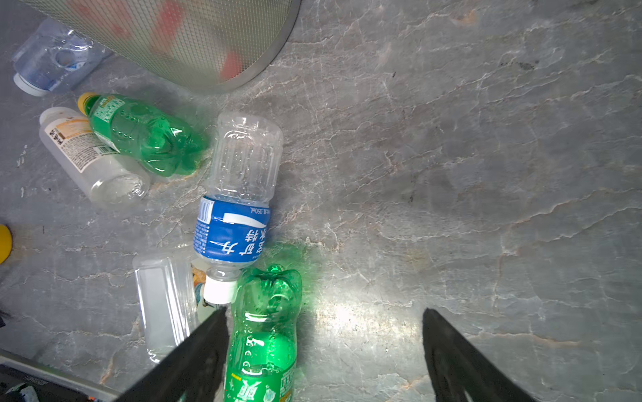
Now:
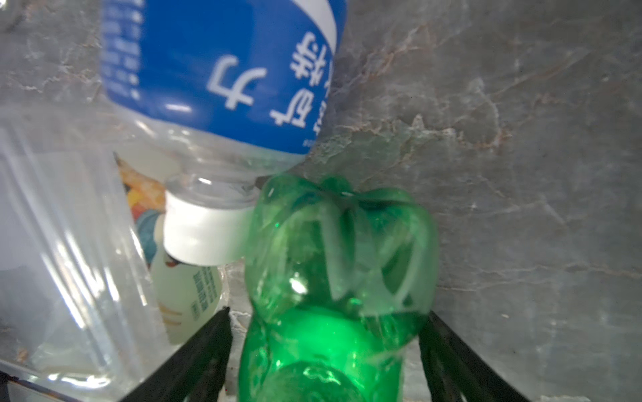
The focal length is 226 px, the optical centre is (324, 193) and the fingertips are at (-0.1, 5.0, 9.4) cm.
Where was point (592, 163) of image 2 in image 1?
[373, 256]
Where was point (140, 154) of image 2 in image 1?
[198, 262]
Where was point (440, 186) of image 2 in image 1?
[319, 266]
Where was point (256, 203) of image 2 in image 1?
[239, 278]
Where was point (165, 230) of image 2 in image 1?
[204, 291]
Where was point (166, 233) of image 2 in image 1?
[204, 292]
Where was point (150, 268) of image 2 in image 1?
[197, 306]
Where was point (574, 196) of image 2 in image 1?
[370, 270]
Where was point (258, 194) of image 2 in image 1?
[239, 275]
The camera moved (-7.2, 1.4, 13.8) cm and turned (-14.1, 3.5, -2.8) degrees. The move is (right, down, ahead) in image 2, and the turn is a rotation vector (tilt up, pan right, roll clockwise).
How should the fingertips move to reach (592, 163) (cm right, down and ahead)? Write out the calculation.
In image 1: (373, 256)
Lens distortion: small
Corrected for the turn = (373, 256) rotated by (14.1, -3.5, 2.8) degrees = (355, 200)
Shift in x = 355 - 592 = -237 px
Pixels from centre = 355 - 324 = 31 px
Depth = (focal length * move right - pixels from centre * move ahead) / shift = (226 * (-7.2) - 31 * 13.8) / (-237) = (-1627.2 - 427.8) / (-237) = -2055 / (-237) = 8.7 cm
Right of the camera = (x - centre x) * depth / focal length = (592 - 324) * 8.7 / 226 = 10.3 cm
Down from the camera = (y - centre y) * depth / focal length = (163 - 193) * 8.7 / 226 = -1.2 cm
Offset = (right, down, depth) - fingertips = (10.3, -1.2, 8.7) - (-0.1, 5.0, 9.4) = (10.4, -6.2, -0.7) cm
Between the fingers? no
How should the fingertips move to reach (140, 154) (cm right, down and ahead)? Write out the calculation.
In image 1: (198, 262)
Lens distortion: small, but non-square pixels can throw off triangulation
Depth by eye ~ 7.5 cm
Right of the camera = (x - centre x) * depth / focal length = (140 - 324) * 7.5 / 226 = -6.1 cm
Down from the camera = (y - centre y) * depth / focal length = (154 - 193) * 7.5 / 226 = -1.3 cm
Offset = (right, down, depth) - fingertips = (-6.1, -1.3, 7.5) - (-0.1, 5.0, 9.4) = (-6.0, -6.3, -1.9) cm
Between the fingers? no
